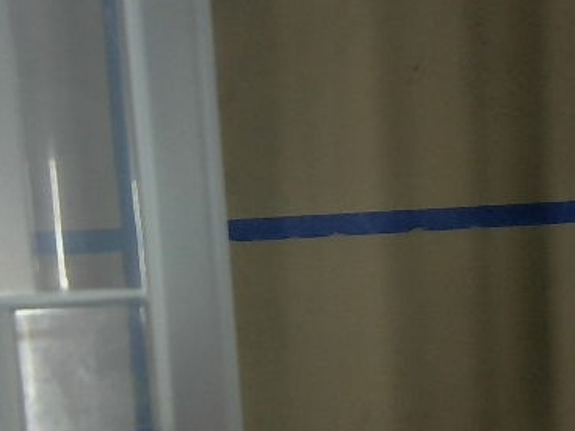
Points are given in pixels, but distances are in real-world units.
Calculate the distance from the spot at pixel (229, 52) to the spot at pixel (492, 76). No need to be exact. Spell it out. One hundred thirteen millimetres.
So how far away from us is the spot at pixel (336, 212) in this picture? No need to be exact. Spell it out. Three hundred nineteen millimetres.
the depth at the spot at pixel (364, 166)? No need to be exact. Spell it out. Three hundred fifteen millimetres.
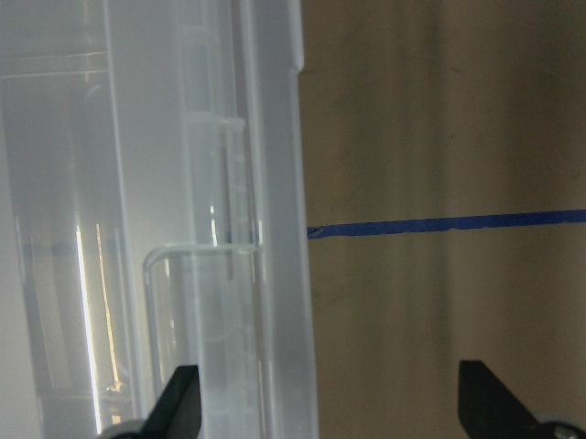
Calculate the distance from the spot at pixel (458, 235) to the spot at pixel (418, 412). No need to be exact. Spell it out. One hundred forty-eight millimetres.
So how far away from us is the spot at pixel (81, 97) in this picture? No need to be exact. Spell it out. Three hundred eleven millimetres.
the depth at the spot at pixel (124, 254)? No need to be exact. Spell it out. Three hundred twenty-three millimetres.
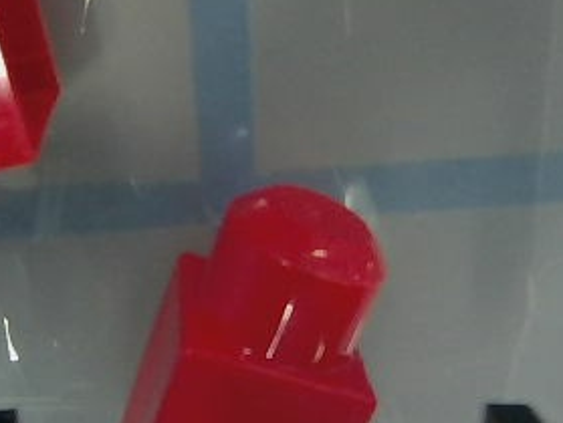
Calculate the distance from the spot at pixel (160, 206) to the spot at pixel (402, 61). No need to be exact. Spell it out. Fifty millimetres.
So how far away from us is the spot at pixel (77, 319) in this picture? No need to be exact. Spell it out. One hundred seventy-six millimetres.
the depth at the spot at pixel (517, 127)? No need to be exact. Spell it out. One hundred seventy-three millimetres.
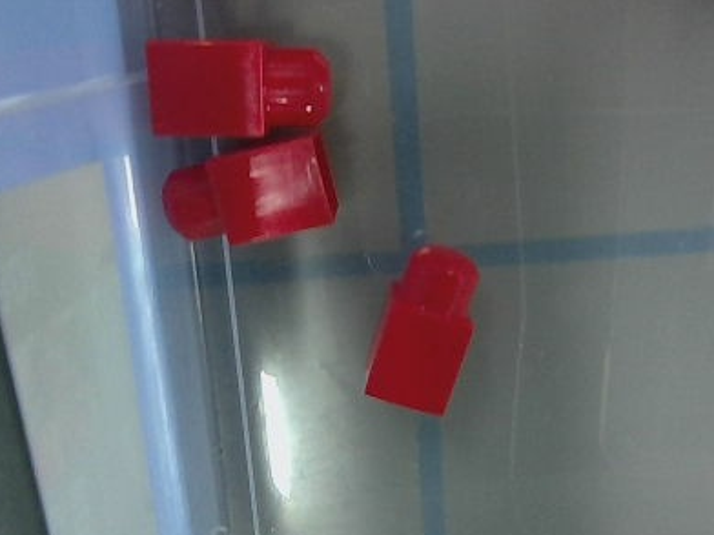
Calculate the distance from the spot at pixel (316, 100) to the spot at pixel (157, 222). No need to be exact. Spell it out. Seventy-three millimetres.
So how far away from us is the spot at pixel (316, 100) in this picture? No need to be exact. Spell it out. Two hundred eighty-eight millimetres.
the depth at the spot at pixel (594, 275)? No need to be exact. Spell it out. Three hundred thirty-two millimetres.
